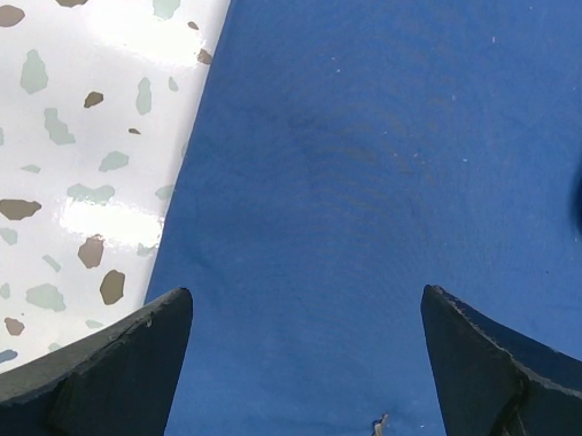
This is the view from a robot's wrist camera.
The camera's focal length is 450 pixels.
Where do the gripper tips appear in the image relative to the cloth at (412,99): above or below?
Below.
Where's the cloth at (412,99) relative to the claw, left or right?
Right.
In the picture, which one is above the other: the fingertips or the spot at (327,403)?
The fingertips.
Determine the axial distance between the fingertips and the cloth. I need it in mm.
About 133 mm.
